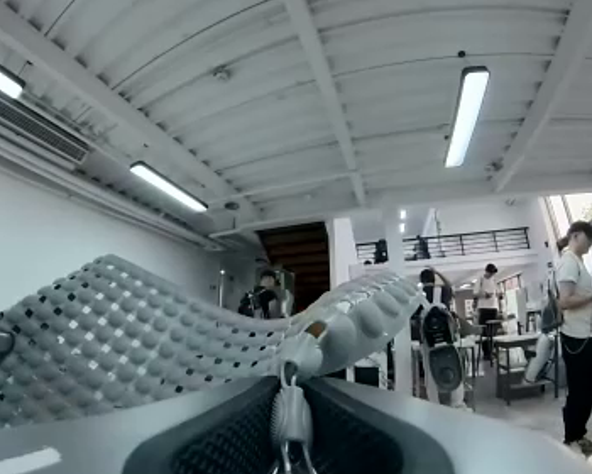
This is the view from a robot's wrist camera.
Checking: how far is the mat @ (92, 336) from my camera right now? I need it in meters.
0.28 m.
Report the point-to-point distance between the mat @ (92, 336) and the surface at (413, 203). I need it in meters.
3.51 m.
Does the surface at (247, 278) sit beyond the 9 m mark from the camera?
No.
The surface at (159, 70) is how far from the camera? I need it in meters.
1.60 m.
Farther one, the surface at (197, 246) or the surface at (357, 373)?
The surface at (197, 246).
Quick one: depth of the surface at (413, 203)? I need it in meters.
3.22 m.
